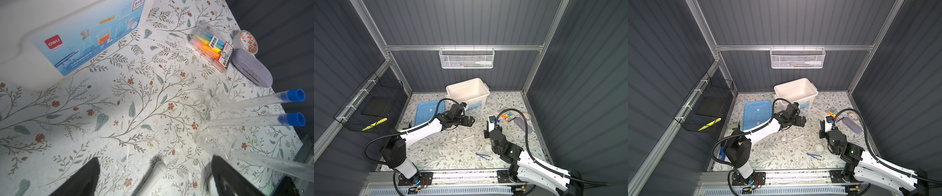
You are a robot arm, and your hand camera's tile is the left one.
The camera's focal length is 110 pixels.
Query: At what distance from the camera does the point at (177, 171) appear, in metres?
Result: around 0.24 metres
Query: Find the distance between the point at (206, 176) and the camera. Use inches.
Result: around 10 inches
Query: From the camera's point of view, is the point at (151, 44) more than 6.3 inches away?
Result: yes
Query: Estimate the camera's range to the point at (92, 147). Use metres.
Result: around 0.20 metres
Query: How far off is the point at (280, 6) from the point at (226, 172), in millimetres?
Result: around 588 millimetres
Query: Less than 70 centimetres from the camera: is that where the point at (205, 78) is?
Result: yes
